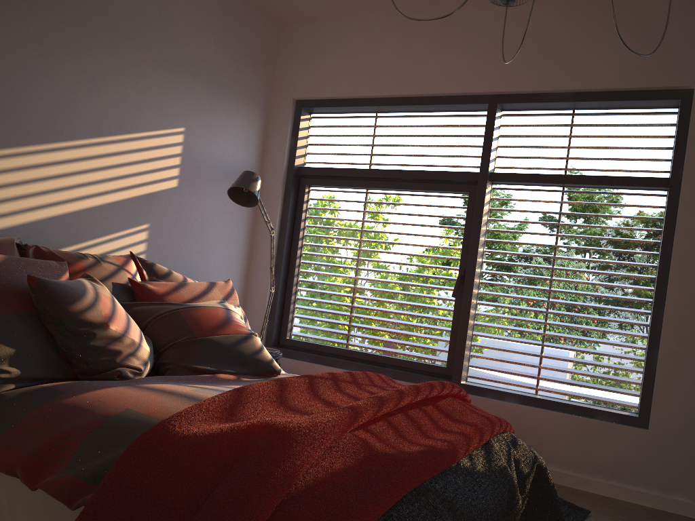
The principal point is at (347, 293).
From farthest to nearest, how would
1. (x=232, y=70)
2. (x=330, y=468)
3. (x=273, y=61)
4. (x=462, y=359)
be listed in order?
(x=273, y=61) > (x=232, y=70) > (x=462, y=359) > (x=330, y=468)

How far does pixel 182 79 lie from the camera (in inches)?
147

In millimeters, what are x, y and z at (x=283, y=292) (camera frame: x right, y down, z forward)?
(-492, -6, 4607)

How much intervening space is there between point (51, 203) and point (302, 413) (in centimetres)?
195

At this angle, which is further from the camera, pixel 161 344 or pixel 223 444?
pixel 161 344

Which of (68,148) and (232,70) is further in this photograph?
(232,70)

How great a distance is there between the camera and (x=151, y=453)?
1589 mm

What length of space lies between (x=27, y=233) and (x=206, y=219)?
4.33 ft

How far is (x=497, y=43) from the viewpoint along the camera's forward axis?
3.84m

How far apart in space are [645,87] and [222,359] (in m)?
2.82

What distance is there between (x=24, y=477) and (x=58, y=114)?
1.99 metres

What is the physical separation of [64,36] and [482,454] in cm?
279

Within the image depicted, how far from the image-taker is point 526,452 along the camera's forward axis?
8.97 ft

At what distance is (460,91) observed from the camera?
3.93 meters

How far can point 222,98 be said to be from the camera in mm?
4092

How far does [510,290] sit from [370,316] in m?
1.00

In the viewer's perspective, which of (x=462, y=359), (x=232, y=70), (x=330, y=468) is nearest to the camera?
(x=330, y=468)

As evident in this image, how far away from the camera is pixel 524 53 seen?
3760 mm

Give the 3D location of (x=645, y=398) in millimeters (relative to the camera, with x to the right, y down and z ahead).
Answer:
(1695, 597, 3415)

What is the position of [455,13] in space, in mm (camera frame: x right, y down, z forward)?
(711, -1850, 3974)

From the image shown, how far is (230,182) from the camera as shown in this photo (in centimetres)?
427

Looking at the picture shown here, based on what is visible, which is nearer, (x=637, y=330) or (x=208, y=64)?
(x=637, y=330)

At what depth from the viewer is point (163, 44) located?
11.7 feet
